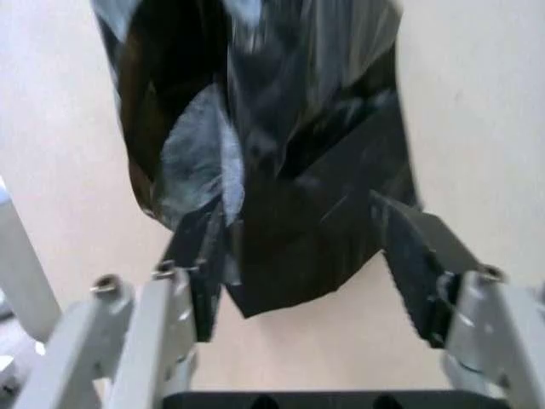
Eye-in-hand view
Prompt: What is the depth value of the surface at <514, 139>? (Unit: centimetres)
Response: The depth is 34.2 centimetres.

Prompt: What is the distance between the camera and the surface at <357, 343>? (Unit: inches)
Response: Around 18.2 inches.

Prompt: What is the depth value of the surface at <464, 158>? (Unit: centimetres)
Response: Estimated at 35.9 centimetres.

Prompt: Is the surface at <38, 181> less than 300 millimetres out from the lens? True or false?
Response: false

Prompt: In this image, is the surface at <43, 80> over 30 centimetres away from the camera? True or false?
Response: true

